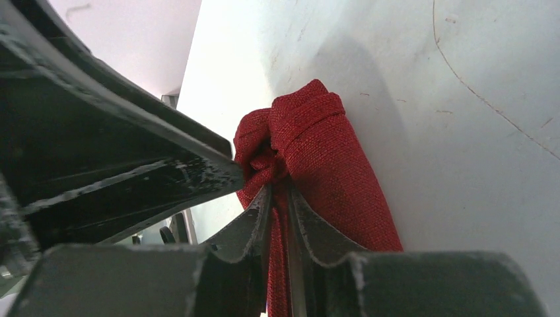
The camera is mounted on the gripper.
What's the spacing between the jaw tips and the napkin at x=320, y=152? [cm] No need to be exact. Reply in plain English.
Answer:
Roughly 5cm.
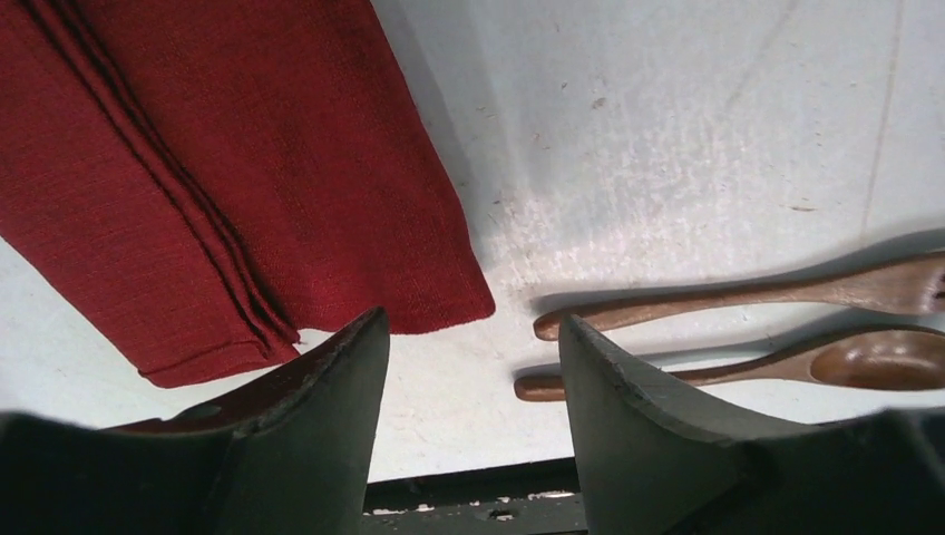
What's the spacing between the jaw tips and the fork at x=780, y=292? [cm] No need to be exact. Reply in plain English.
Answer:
Roughly 11cm.
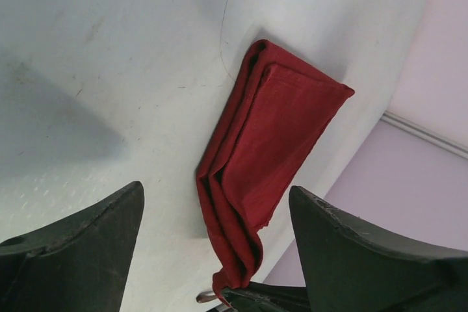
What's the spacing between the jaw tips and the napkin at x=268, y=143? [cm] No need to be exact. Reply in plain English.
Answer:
Roughly 13cm.
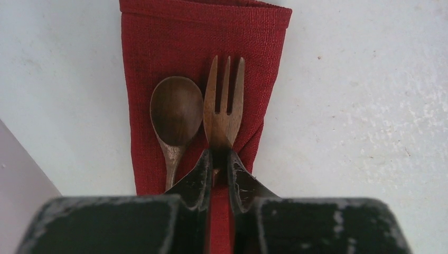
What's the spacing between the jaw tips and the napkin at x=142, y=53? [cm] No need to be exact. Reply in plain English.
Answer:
Roughly 8cm.
